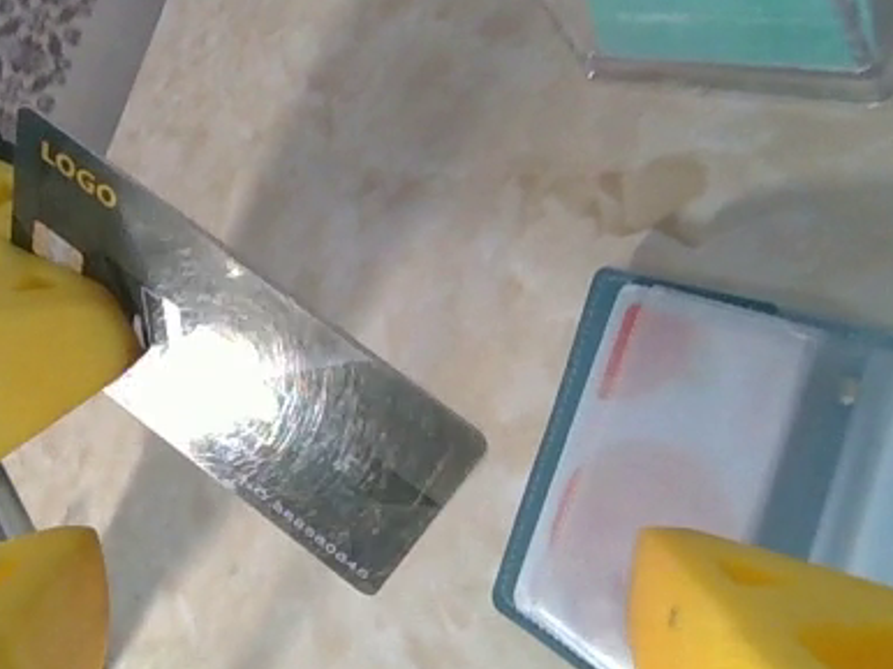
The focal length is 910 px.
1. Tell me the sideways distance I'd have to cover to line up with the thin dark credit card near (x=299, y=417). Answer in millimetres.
left: 10 mm
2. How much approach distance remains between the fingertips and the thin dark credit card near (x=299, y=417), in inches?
1.8 in
